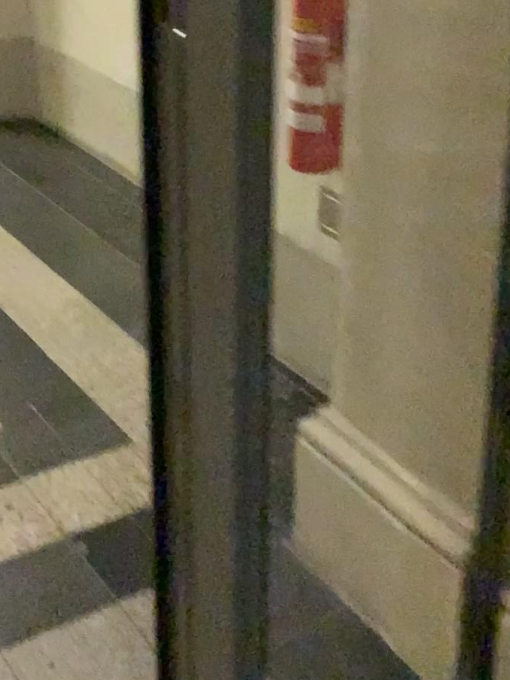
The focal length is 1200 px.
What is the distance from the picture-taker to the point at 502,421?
1.63 m

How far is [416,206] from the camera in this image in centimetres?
167

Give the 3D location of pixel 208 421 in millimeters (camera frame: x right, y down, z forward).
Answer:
(-45, 77, 1164)

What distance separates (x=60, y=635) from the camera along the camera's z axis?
193 cm

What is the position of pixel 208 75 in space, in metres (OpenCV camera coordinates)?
(-0.04, -0.22, 1.00)

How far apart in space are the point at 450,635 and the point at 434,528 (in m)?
0.15

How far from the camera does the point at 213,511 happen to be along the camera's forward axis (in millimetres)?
1193

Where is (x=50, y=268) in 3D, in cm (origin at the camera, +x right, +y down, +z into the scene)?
(-54, -19, 316)

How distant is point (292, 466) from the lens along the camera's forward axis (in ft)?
6.59

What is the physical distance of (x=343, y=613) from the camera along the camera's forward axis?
2026mm

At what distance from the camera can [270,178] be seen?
0.96m

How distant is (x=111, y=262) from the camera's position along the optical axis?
321 centimetres

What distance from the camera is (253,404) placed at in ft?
3.49
